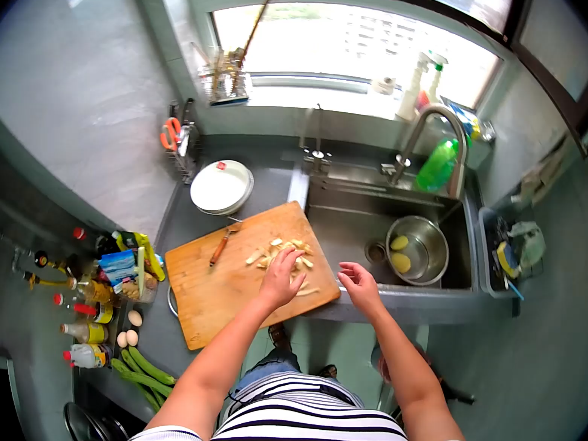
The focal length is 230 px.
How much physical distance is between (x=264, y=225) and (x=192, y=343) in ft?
1.392

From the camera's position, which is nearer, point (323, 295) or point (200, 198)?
point (323, 295)

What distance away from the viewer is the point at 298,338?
126.8 centimetres

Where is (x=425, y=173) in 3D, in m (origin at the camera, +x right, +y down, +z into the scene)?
(0.479, -0.176, 0.739)

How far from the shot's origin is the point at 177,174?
0.760 m

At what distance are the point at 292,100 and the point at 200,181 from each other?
0.410 meters

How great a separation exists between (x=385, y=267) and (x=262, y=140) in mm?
704

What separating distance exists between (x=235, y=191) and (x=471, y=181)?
36.79 inches

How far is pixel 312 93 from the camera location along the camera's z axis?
0.725 m

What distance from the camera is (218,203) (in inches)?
27.18

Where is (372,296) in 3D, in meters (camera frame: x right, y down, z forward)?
(0.162, 0.155, 0.440)

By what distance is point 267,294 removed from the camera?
44.4cm

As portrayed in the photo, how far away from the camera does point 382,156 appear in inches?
31.90

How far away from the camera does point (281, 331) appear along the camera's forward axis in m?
1.253

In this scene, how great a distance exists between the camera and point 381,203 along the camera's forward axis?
135.8cm

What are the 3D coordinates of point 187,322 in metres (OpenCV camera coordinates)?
(-0.320, 0.304, 0.594)

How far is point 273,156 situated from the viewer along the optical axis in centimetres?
84.8

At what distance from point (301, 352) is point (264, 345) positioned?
229 mm

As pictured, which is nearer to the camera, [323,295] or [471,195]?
[323,295]

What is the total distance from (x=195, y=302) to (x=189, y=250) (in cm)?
16.7
